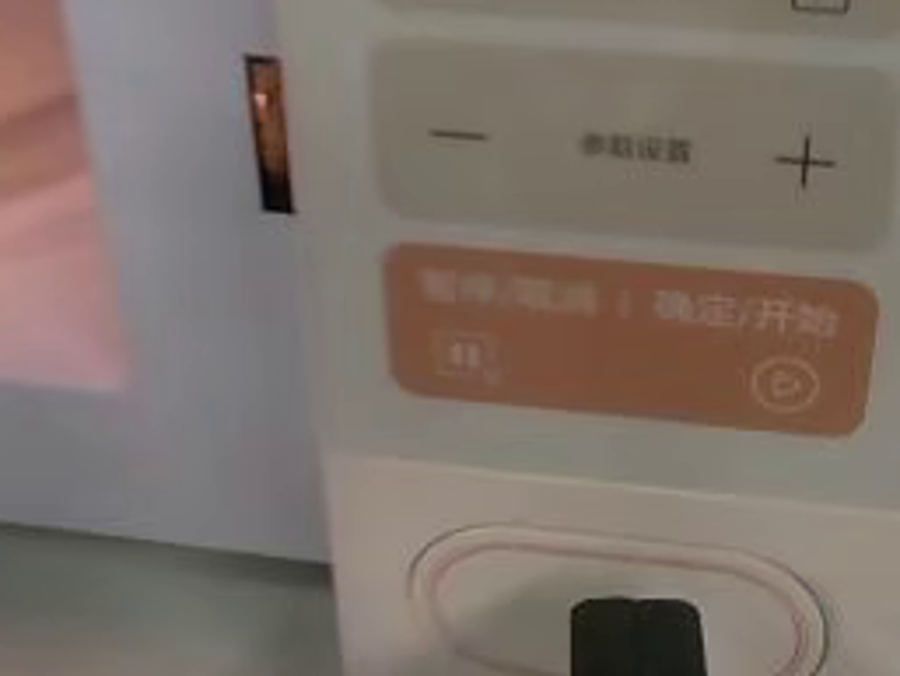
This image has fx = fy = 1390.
1. Estimate the real-world distance between the orange button at (628, 338) and the wide cream button at (520, 604).
around 49 mm
2. Please tell me how long the orange button at (628, 338) is.
around 58 mm
3. Where along the depth axis is the orange button at (628, 338), counting from the camera?
around 165 mm
4. If I'm looking through this camera, how far away is the wide cream button at (520, 604)?
around 189 mm
